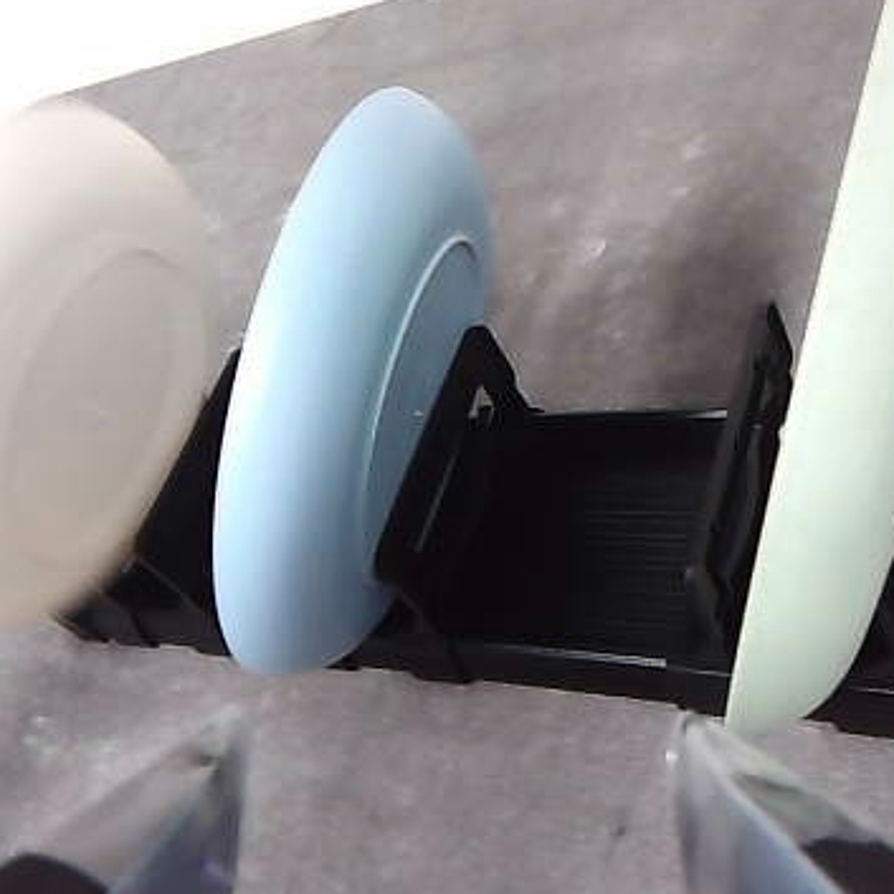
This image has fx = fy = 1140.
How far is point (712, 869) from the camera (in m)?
0.116
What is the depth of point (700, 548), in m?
0.323
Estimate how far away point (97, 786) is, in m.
0.492
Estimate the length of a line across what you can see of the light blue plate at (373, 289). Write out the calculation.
Actual span ≈ 18.2 cm
Edge pixels: (251, 669), (437, 106)
Apparent span = sqrt((437 - 251)^2 + (669 - 106)^2) = 593 px
